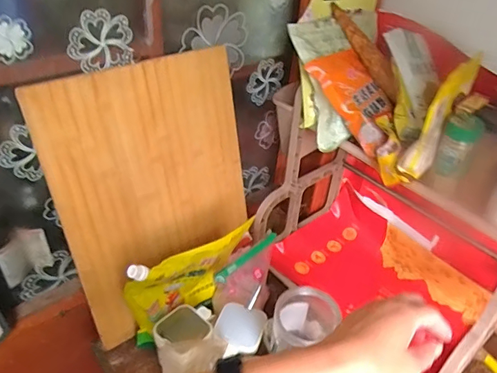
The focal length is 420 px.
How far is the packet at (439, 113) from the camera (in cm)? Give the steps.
Opposite edges: (475, 55), (408, 176)
Real size ≈ 18.1 cm
Size in the image = sqrt((475 - 408)^2 + (176 - 55)^2) = 138 px
Depth = focal length * real size / size in the image = 420 * 18.1 / 138 = 55.1 cm
